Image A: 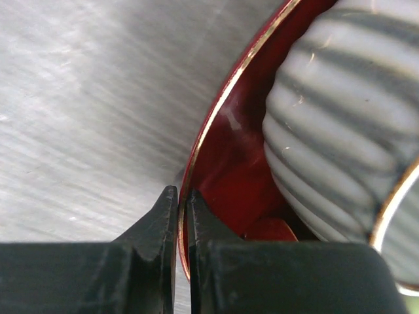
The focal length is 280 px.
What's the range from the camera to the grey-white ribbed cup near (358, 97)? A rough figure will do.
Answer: 9 cm.
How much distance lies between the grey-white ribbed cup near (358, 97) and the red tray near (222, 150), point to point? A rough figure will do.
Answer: 6 cm.
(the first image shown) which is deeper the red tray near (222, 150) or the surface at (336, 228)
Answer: The red tray near (222, 150).
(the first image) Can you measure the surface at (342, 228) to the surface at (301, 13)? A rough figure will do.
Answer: 8 cm.
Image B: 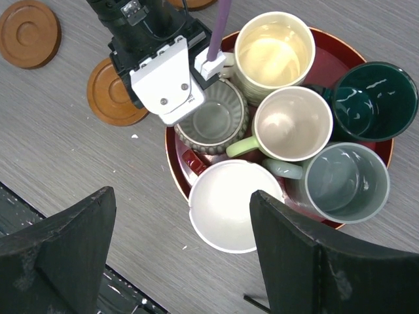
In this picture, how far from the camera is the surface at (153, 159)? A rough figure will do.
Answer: 43 cm.
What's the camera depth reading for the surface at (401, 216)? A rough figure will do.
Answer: 41 cm.
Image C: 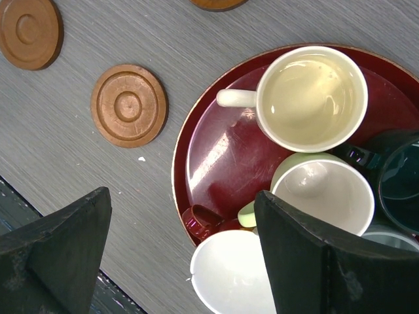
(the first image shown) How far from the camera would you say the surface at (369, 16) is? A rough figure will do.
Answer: 9 cm.
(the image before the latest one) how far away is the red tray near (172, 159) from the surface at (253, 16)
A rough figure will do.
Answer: 24 cm.
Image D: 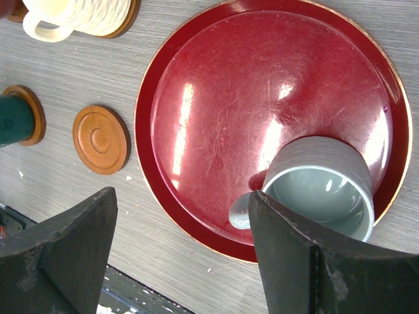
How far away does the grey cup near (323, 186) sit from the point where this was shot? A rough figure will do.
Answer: 31 cm.
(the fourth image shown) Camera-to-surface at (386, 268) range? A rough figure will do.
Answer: 5 cm.
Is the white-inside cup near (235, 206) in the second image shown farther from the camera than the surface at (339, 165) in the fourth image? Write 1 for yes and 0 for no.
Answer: 1
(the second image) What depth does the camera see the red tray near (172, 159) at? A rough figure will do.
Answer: 40 cm.
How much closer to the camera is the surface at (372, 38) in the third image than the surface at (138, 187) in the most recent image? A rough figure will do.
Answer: 12 cm.
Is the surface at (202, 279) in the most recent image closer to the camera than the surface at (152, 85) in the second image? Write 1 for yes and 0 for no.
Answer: 0
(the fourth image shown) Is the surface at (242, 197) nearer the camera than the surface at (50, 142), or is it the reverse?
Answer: The surface at (242, 197).
